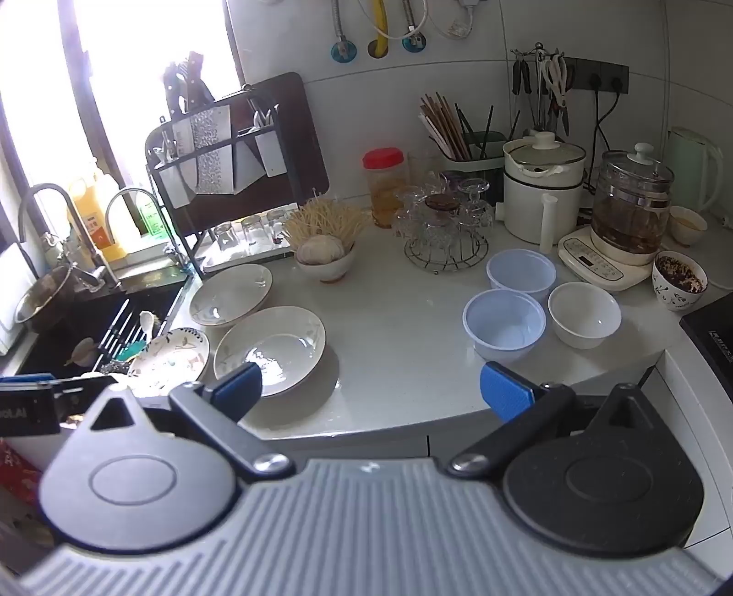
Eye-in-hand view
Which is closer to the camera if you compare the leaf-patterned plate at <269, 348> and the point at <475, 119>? leaf-patterned plate at <269, 348>
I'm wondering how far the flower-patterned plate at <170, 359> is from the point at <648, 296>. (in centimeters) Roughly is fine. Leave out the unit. 89
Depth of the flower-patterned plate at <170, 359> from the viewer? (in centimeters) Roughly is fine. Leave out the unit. 54
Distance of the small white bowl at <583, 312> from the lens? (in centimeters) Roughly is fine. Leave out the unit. 47
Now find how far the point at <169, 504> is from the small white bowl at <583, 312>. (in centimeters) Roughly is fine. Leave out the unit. 57
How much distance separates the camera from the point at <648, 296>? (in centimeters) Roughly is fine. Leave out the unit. 47
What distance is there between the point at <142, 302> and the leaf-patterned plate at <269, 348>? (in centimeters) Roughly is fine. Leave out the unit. 55
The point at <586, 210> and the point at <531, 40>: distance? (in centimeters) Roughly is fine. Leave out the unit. 45
